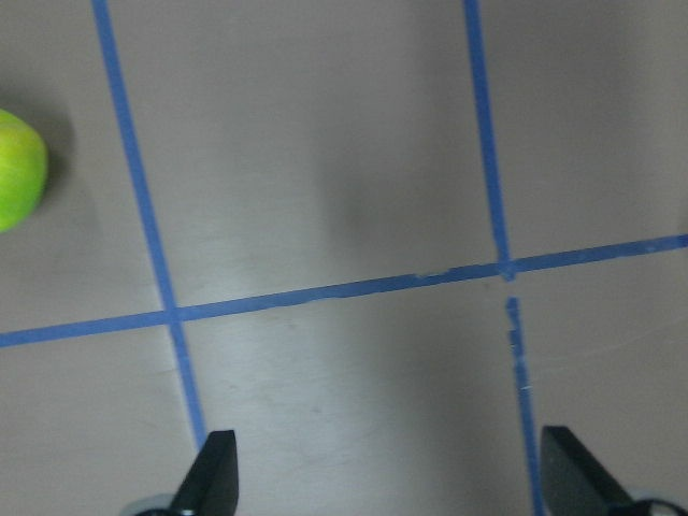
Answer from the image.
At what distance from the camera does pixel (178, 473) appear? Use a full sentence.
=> The distance from the camera to pixel (178, 473) is 36.6 centimetres.
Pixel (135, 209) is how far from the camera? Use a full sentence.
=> The distance between the lens and pixel (135, 209) is 33.7 centimetres.
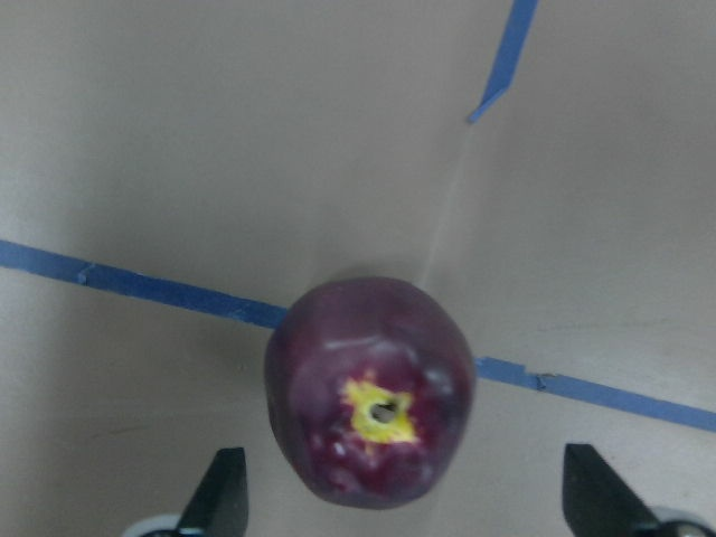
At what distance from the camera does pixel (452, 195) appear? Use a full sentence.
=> The distance from the camera to pixel (452, 195) is 21.6 centimetres.
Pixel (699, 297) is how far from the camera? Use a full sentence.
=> The distance between the lens and pixel (699, 297) is 24.1 centimetres.
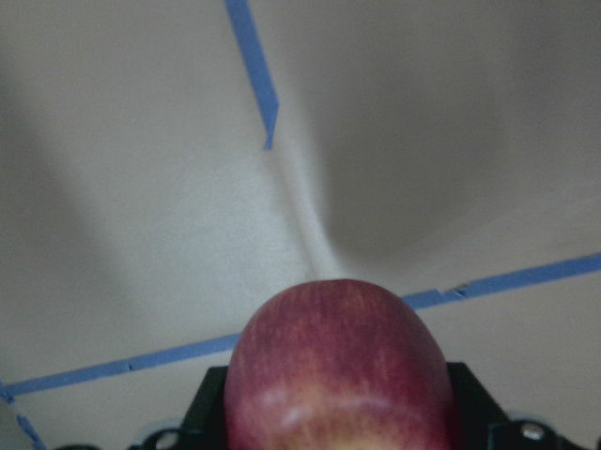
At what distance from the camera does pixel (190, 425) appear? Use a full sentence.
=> The distance from the camera to pixel (190, 425) is 11.4 centimetres.
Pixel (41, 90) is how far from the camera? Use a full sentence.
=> The distance between the lens and pixel (41, 90) is 21.3 centimetres.
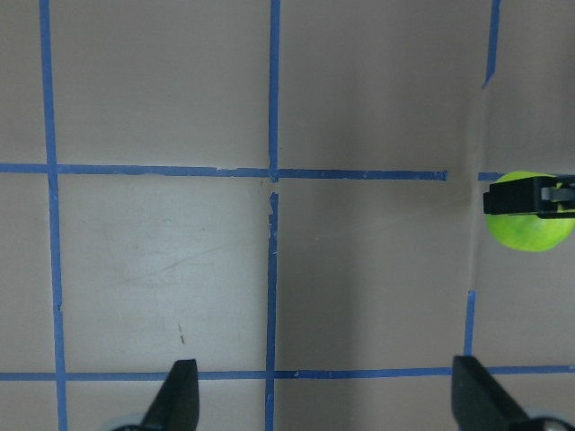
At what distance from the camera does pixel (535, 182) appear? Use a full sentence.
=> The distance from the camera to pixel (535, 182) is 35.5 centimetres.
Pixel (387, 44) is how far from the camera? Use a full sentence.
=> The distance between the lens and pixel (387, 44) is 45.4 centimetres.
